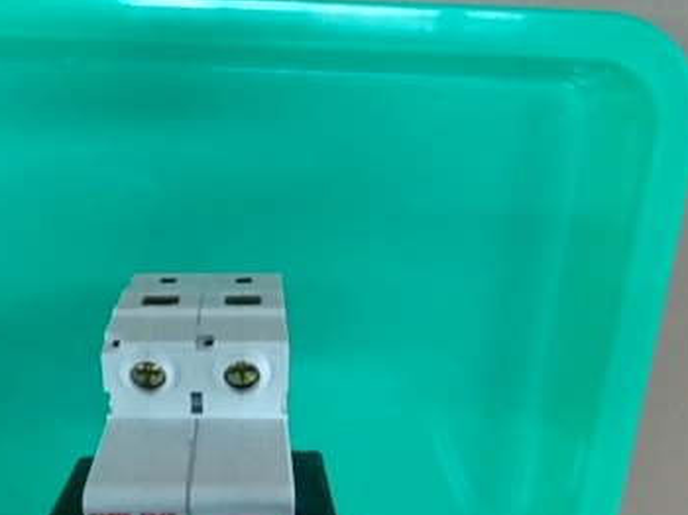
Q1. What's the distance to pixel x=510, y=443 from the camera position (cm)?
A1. 31.4

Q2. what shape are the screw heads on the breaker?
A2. The screw heads are round.

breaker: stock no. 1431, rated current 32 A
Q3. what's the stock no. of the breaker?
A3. Stock no. 1431

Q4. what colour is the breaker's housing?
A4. The breaker's housing is white.

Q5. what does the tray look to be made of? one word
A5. Plastic

